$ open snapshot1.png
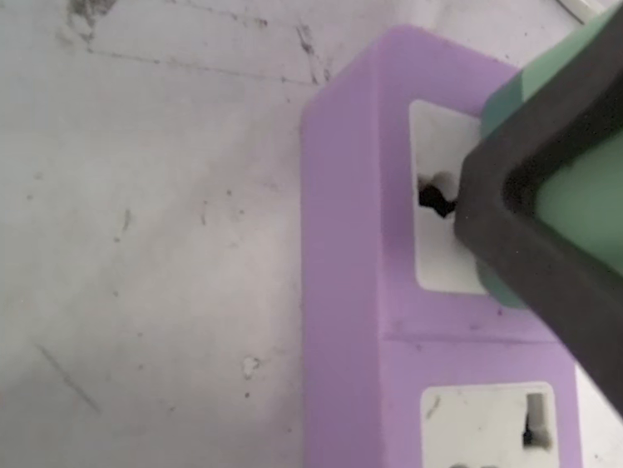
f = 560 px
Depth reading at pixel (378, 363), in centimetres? roughly 9.1 centimetres
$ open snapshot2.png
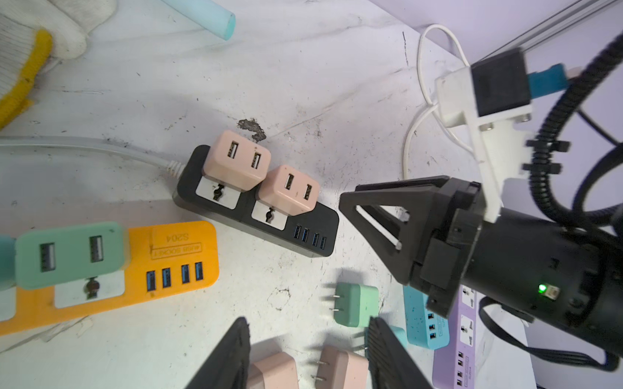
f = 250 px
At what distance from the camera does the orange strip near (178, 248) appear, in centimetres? roughly 19.1 centimetres
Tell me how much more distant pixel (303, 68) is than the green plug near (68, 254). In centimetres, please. roughly 20.6 centimetres
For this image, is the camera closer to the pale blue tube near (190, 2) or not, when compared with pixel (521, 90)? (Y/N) N
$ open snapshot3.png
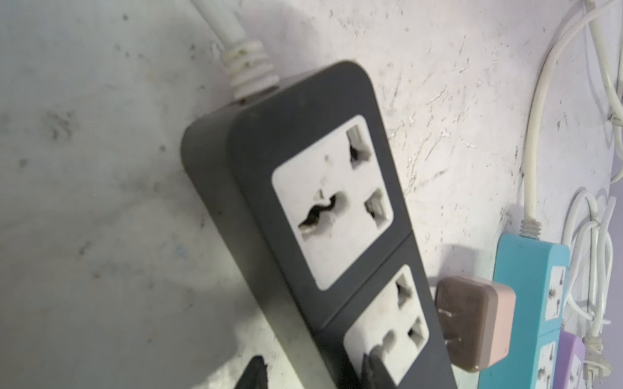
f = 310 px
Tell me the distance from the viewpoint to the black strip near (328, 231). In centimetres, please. roughly 8.3 centimetres
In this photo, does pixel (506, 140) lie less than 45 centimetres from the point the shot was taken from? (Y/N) Y
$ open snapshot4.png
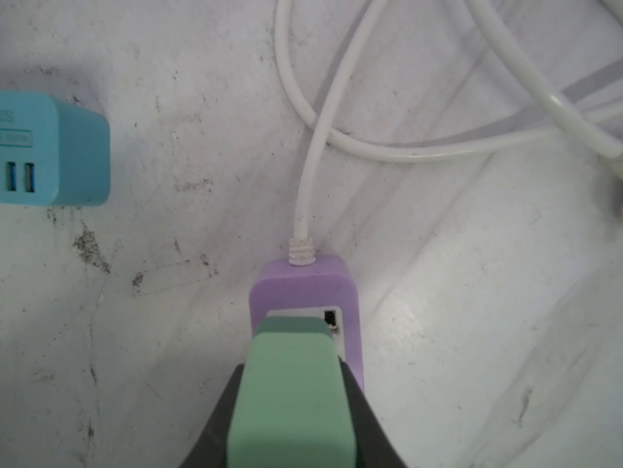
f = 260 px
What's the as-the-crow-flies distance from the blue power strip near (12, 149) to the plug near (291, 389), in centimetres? roughly 15.8 centimetres
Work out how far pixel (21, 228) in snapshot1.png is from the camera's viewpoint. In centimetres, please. roughly 10.5 centimetres
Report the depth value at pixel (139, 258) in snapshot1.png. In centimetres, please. roughly 11.1 centimetres
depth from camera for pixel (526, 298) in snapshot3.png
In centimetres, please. roughly 20.5 centimetres
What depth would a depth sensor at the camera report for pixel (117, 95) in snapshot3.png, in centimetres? roughly 8.0 centimetres
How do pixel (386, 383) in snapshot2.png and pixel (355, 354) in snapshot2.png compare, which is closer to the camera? pixel (386, 383) in snapshot2.png
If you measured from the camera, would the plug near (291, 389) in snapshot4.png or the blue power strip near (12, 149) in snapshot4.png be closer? the plug
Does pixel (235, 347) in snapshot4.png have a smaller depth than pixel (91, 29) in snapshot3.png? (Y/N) N
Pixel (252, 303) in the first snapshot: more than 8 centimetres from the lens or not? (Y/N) Y
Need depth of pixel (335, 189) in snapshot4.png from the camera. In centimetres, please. roughly 14.2 centimetres
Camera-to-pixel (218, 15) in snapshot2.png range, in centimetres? roughly 24.6 centimetres
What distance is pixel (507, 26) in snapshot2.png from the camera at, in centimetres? roughly 56.8 centimetres
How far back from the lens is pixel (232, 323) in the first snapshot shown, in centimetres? roughly 11.5 centimetres
